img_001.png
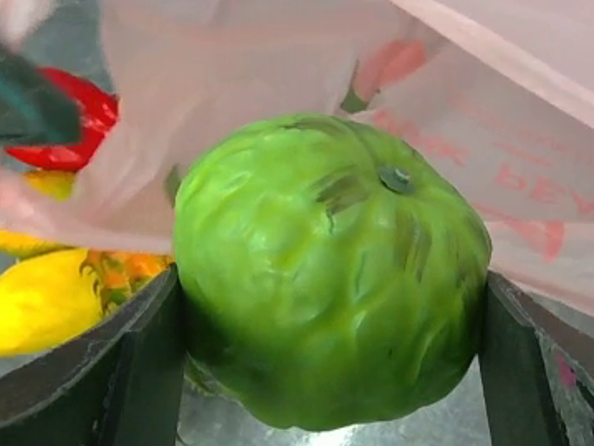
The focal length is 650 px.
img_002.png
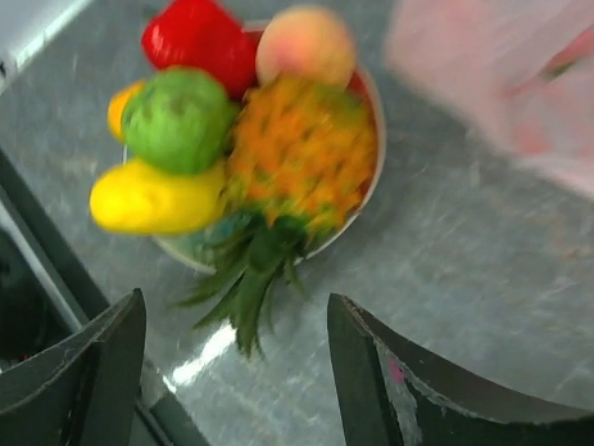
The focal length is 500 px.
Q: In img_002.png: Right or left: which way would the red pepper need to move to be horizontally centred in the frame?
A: right
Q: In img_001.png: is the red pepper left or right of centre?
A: left
